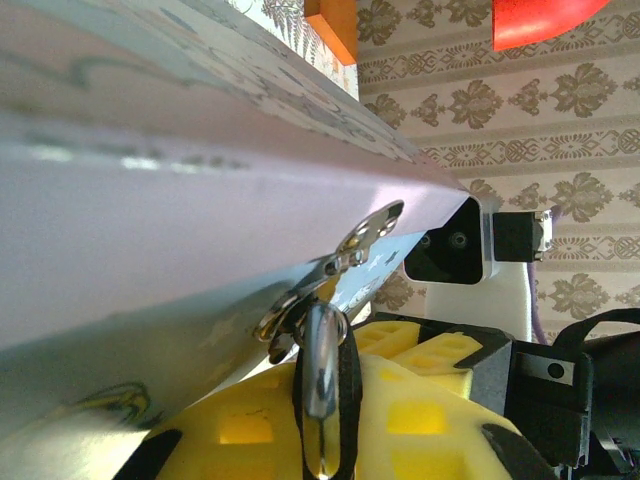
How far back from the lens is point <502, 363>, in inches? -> Approximately 5.6 inches
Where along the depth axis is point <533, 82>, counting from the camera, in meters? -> Approximately 0.525 meters
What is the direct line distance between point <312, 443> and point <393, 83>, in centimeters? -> Approximately 60.7 centimeters
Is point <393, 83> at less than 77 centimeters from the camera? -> Yes
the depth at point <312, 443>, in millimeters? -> Approximately 65 millimeters
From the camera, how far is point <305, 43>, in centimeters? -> Approximately 39.3 centimeters
